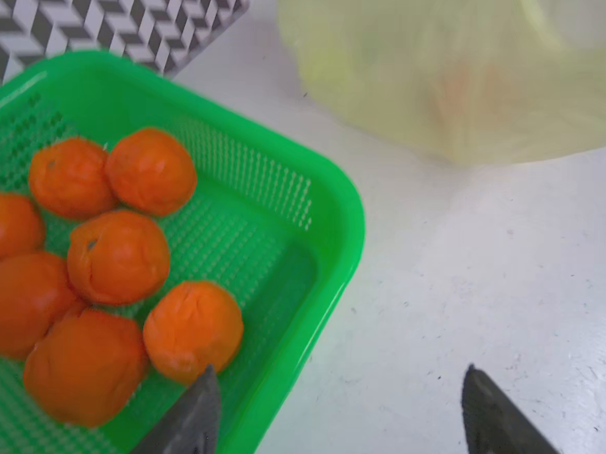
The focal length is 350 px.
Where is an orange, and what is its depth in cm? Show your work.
Position in the image: (193, 329)
Opposite edges: (161, 299), (227, 365)
Apparent size = sqrt((227 - 161)**2 + (365 - 299)**2) = 93 px
True size ~ 6.7 cm
Depth = focal length * true size / apparent size = 350 * 6.7 / 93 = 25.2 cm
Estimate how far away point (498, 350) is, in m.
0.284
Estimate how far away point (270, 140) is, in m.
0.286
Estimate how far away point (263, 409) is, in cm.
19.2
